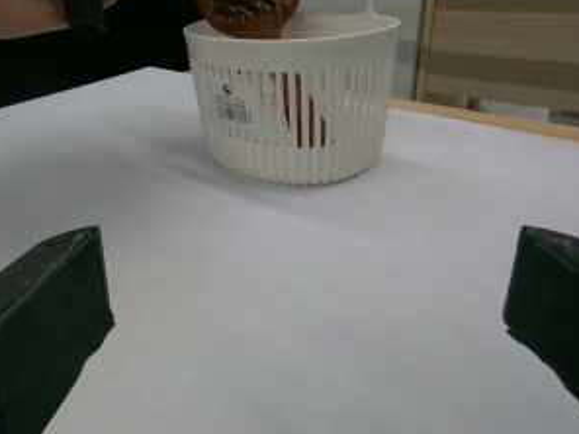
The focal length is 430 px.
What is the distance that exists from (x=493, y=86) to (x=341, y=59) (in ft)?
4.192

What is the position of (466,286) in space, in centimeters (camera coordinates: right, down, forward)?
(8.8, 3.5, 21.6)

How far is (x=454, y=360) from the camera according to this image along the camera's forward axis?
0.178 m

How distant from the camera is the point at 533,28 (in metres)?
1.205

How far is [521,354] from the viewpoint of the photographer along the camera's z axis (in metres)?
0.179

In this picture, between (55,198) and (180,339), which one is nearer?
(180,339)

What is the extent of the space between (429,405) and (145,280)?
14.9cm

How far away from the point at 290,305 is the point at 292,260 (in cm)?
3.5

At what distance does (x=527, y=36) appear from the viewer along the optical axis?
1224 millimetres

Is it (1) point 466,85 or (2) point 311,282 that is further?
(1) point 466,85

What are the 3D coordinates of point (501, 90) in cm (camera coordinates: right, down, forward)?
(65.3, -39.0, 133.9)

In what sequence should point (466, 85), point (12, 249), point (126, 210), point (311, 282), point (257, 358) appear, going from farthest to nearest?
point (466, 85)
point (126, 210)
point (12, 249)
point (311, 282)
point (257, 358)

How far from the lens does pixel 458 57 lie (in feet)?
4.472

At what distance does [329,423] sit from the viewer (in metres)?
0.156

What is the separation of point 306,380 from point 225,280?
7.4cm

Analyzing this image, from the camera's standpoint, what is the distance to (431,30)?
1.369 meters

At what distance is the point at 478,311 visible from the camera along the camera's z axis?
0.660 feet

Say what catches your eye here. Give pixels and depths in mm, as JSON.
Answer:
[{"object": "hairbrush", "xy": [245, 4], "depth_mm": 301}, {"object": "basket", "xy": [298, 114], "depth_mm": 278}]
